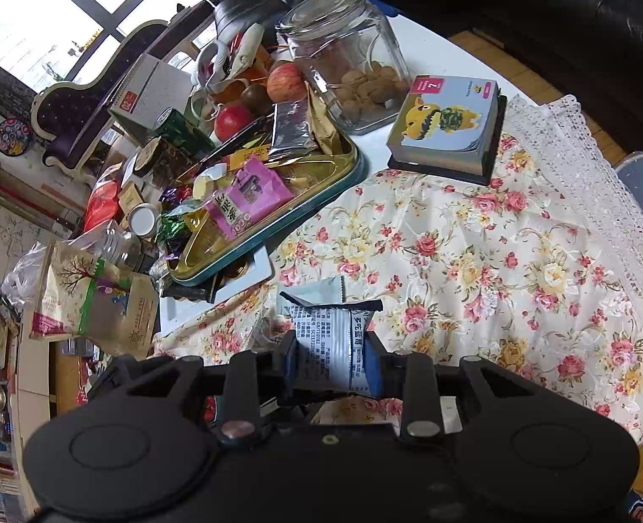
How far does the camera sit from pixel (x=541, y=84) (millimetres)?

593

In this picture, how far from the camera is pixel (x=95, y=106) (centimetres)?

177.9

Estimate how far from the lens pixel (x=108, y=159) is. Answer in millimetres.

2147

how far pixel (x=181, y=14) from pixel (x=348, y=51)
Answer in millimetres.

2148

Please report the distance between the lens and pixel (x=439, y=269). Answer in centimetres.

29.5

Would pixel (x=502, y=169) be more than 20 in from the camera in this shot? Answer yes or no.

No.

